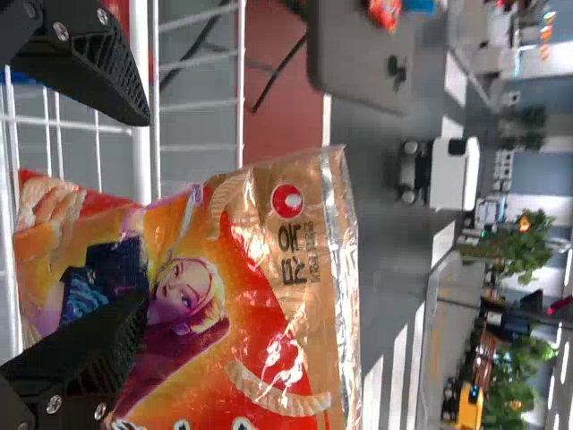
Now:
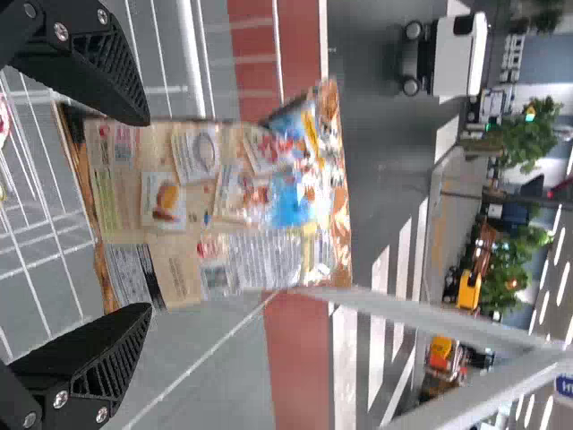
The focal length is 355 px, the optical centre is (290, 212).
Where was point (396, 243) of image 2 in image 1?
[390, 352]
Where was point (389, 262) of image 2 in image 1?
[383, 374]
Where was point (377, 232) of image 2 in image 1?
[371, 341]
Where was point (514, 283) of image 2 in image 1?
[519, 404]
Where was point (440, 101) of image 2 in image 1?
[437, 210]
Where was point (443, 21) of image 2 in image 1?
[438, 141]
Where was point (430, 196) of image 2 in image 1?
[426, 302]
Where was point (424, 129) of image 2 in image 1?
[422, 235]
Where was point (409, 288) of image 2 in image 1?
[405, 403]
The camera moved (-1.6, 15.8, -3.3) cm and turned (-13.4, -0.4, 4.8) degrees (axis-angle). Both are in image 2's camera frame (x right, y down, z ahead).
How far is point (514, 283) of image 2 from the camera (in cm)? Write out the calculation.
Match in image 1: (519, 404)
Lens distortion: small
Without the rotation = (519, 404) rotated by (13.4, 0.4, -4.8) degrees = (514, 290)
Shift in y = 290 - 283 = 7 px, too small to triangulate
Depth by eye ≈ 783.0 cm
